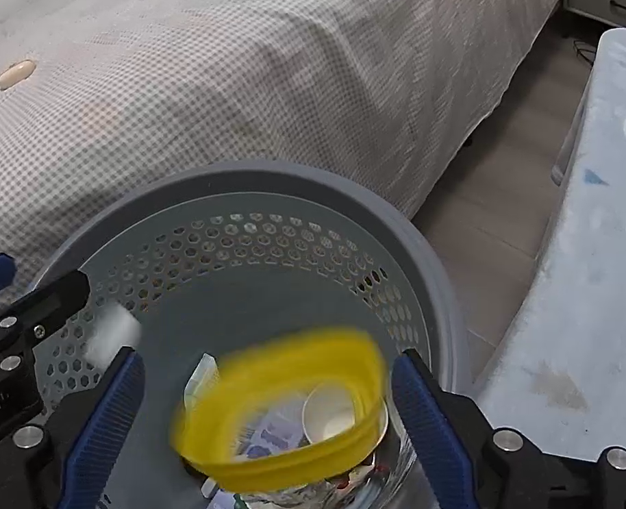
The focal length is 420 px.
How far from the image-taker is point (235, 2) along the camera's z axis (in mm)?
353

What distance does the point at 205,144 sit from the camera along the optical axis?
0.32 metres

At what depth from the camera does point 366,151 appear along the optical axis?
0.49 meters

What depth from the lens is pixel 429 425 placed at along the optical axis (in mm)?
88

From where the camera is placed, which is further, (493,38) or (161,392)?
(493,38)

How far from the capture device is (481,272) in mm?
687

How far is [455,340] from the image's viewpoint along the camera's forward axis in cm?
16.9

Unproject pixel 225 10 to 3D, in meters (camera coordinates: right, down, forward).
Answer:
(-0.076, -0.226, 0.336)

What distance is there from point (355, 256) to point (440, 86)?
0.42 metres

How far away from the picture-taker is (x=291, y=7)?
352mm

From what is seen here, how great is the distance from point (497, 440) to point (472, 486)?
0.01 meters

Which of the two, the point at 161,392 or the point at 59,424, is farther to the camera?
the point at 161,392

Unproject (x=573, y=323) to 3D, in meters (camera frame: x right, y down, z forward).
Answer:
(0.130, 0.034, 0.179)

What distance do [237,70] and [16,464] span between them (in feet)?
1.07

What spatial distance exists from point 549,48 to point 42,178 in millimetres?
1430

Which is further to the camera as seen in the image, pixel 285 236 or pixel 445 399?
pixel 285 236

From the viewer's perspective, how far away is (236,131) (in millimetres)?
338
